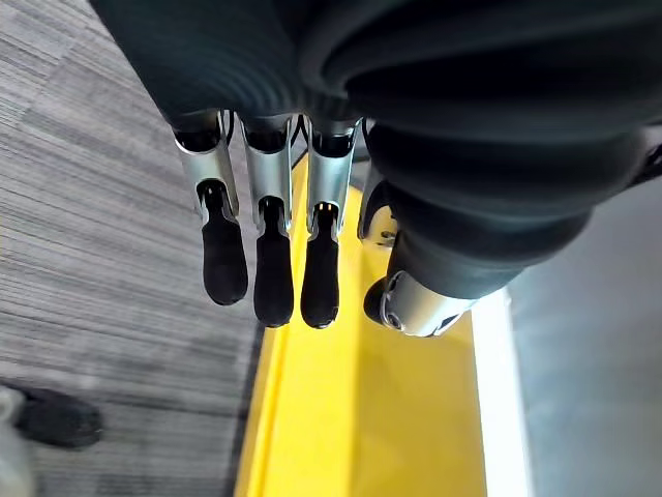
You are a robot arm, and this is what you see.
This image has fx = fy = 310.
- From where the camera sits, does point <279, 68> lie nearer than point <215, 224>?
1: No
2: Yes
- 2
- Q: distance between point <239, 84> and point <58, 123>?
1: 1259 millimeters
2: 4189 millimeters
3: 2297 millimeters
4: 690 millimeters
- 4
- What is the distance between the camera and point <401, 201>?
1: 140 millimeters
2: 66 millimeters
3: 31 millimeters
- 2
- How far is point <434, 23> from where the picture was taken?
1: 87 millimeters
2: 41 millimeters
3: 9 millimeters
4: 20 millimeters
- 2
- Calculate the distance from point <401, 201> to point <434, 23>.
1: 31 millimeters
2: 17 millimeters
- 1
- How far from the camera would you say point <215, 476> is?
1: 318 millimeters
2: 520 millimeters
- 2
